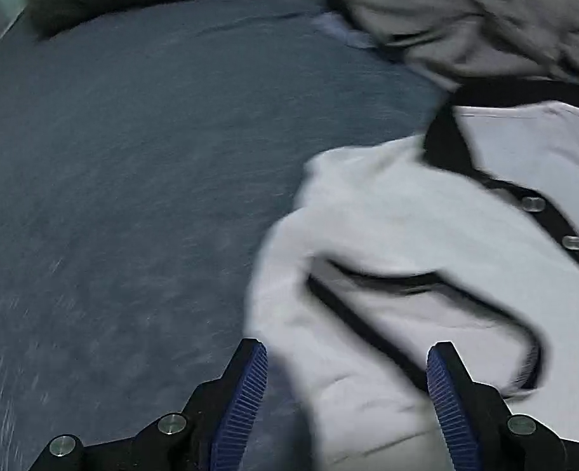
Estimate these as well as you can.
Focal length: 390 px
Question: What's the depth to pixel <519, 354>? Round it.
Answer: 19 cm.

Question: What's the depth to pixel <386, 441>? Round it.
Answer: 17 cm.

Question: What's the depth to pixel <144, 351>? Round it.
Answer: 22 cm.

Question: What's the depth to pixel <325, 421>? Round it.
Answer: 18 cm.

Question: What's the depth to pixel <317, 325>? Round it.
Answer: 22 cm.

